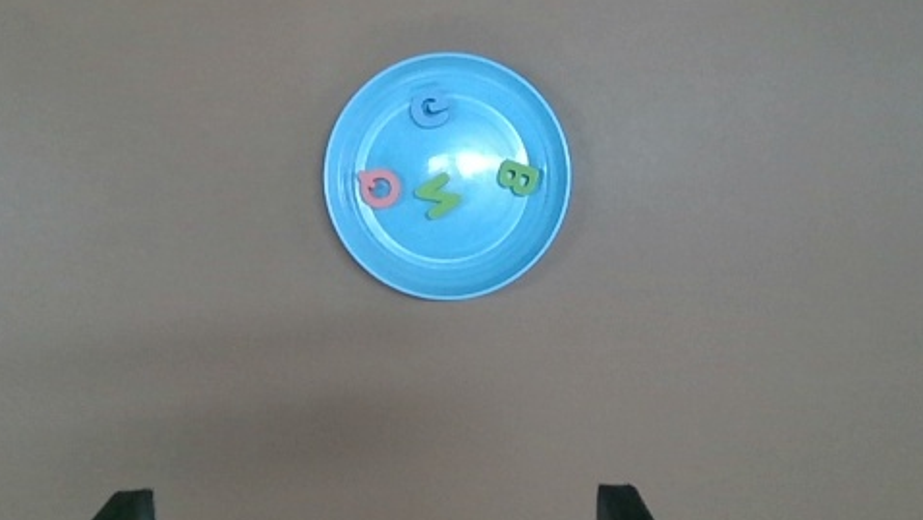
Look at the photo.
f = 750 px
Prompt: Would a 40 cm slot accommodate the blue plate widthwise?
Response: yes

